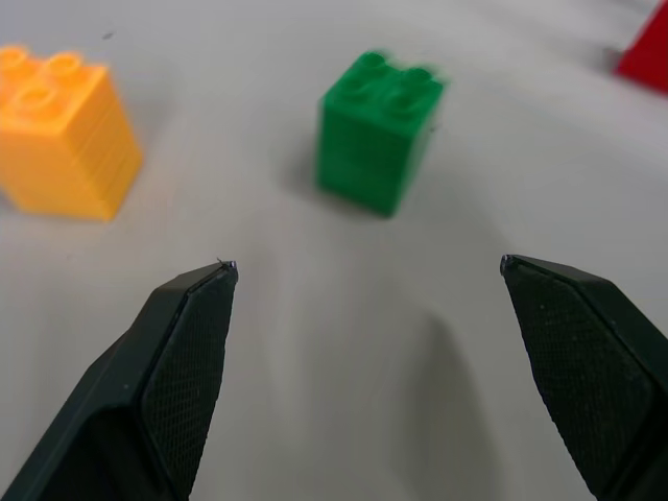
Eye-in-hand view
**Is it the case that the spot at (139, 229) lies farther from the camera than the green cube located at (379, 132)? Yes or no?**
yes

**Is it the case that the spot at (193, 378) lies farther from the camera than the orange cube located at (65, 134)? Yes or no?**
no

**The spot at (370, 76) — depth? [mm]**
I'd estimate 131 mm.

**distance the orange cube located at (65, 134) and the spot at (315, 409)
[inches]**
That's roughly 4.1 in.

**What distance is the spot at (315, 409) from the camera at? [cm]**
Somewhere near 11.0 cm.

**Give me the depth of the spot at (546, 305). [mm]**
82 mm.

